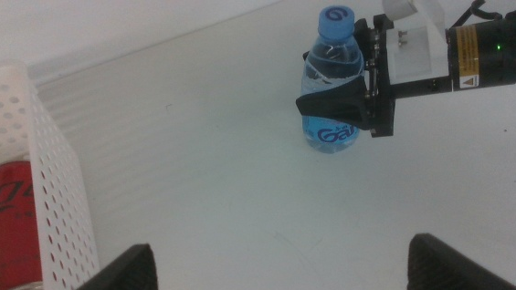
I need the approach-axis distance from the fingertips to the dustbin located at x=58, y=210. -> 0.198 m forward.
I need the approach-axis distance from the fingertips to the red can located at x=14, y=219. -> 0.241 m forward.
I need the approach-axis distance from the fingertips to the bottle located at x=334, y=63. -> 0.283 m forward.
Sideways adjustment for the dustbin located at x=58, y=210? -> 0.175 m to the left, more or less.
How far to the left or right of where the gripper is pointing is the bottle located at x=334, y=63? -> Around 0.053 m to the right.
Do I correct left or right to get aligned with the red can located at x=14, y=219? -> left
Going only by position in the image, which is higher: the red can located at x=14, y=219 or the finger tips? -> In the image, the red can located at x=14, y=219 appears higher than the finger tips.
